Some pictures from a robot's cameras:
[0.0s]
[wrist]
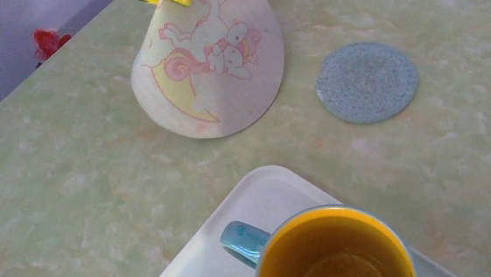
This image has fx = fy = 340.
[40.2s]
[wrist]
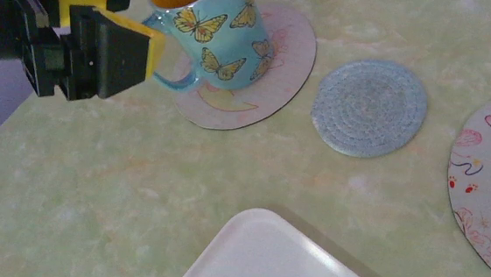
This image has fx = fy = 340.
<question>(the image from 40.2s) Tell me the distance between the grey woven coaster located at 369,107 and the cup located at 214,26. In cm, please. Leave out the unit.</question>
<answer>16</answer>
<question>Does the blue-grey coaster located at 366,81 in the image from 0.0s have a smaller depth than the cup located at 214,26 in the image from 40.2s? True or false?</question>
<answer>false</answer>
